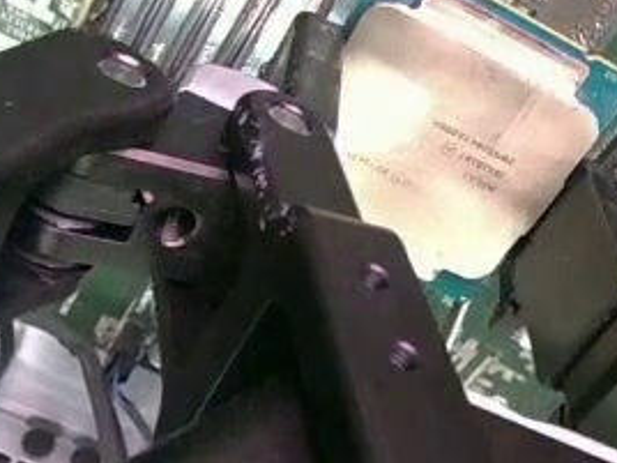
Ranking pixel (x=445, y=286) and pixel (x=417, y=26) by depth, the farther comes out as pixel (x=445, y=286).
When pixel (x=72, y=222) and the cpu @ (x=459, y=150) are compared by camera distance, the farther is the cpu @ (x=459, y=150).
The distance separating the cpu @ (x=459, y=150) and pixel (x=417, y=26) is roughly 2.2 cm.
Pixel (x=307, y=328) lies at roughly 8.1 cm from the camera.
